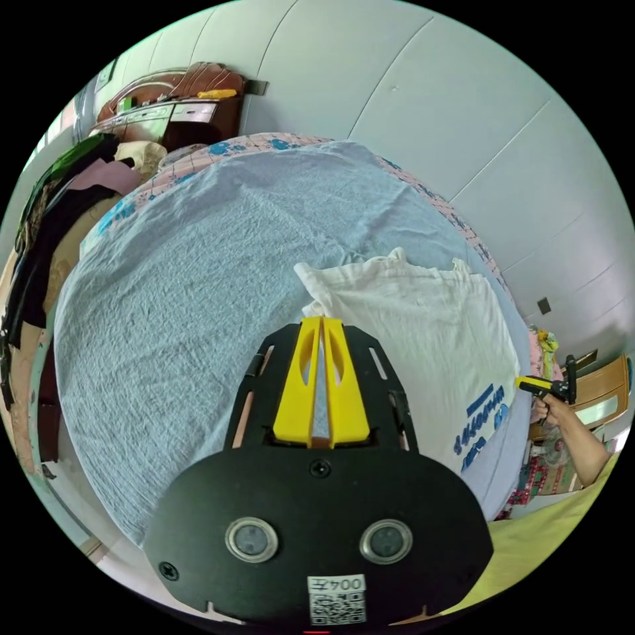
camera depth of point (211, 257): 19.5 cm.
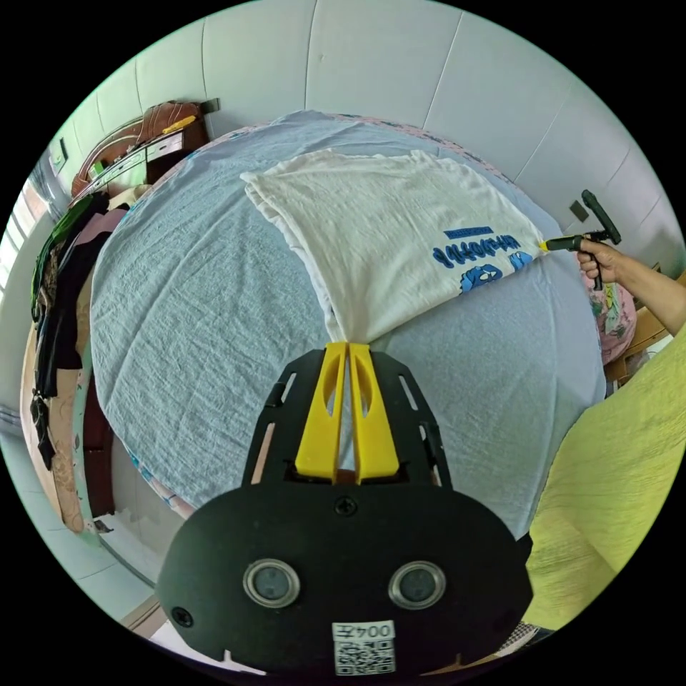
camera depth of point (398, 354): 19.4 cm.
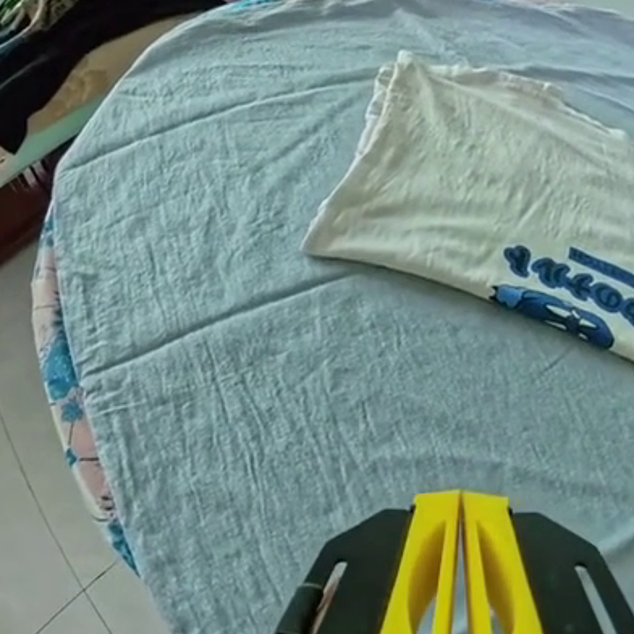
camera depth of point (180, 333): 36.1 cm.
